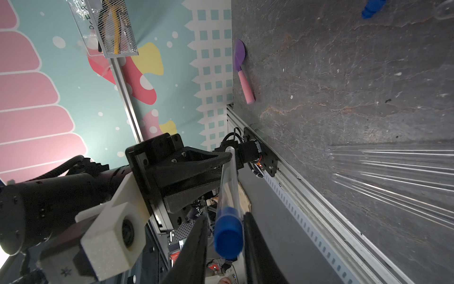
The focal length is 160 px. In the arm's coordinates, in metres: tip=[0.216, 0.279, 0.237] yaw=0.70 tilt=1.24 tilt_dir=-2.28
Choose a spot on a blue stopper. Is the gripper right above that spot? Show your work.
Blue stopper: pixel (227, 227)
Going straight down, the gripper lands at: (447, 146)
Error right in the image ≈ 0.010 m, ignoring height (the point only appears left of the landing spot because of the viewpoint)
Error up in the image ≈ 0.021 m, ignoring height (the point only appears below the landing spot because of the viewpoint)
Image right, in the arm's axes = (cos(yaw), sin(yaw)) = (cos(0.70), sin(0.70)) = (0.765, 0.644)
Image up, in the arm's axes = (-sin(yaw), cos(yaw)) = (-0.644, 0.765)
Move = error right * image right + error up * image up = 0.010 * (0.765, 0.644) + 0.021 * (-0.644, 0.765) = (-0.006, 0.023) m
New position = tip + move = (0.216, 0.279) + (-0.006, 0.023) = (0.210, 0.302) m
Distance to move = sqrt((-0.006)^2 + 0.023^2) = 0.024 m
Lined up (within 0.02 m)? 0.024 >= 0.02, so no
